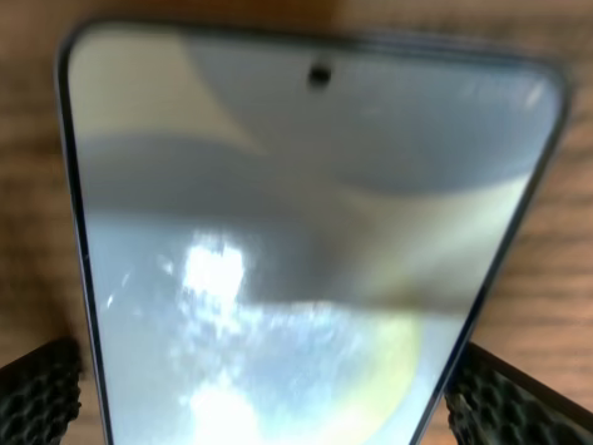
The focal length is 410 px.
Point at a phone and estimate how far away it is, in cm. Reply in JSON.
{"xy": [305, 169], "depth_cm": 6.8}
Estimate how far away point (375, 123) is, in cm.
6.4
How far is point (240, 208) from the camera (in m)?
0.071
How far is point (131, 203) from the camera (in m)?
0.071
